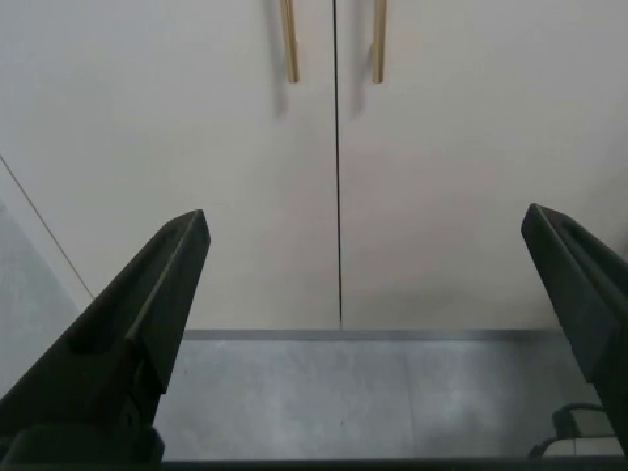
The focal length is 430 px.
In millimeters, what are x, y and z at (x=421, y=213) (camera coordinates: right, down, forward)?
(141, -28, 554)

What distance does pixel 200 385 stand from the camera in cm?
83.2

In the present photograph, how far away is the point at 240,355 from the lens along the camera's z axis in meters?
0.875

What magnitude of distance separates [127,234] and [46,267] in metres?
0.163

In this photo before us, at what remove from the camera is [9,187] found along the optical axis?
555 millimetres

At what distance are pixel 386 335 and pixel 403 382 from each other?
101mm

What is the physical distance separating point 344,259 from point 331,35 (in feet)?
1.035

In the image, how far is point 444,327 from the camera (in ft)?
2.418

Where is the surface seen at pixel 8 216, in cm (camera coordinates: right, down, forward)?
(-40.7, -2.5, 58.4)

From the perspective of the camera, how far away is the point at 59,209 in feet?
1.891

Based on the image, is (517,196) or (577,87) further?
(517,196)

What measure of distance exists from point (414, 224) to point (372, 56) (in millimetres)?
243

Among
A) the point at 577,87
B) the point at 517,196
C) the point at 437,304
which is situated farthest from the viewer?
the point at 437,304

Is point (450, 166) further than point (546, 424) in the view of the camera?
No

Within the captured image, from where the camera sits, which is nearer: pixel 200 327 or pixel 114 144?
pixel 114 144

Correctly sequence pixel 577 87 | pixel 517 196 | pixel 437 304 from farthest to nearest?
1. pixel 437 304
2. pixel 517 196
3. pixel 577 87

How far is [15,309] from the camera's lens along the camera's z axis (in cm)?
60.0

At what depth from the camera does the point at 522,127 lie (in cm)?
45.8

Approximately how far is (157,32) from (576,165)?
1.568 ft

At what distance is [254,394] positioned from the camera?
813 mm

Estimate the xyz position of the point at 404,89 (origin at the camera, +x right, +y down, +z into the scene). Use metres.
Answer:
(0.093, -0.150, 0.435)

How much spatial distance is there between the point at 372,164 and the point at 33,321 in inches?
21.11

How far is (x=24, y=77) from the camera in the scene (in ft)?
1.471
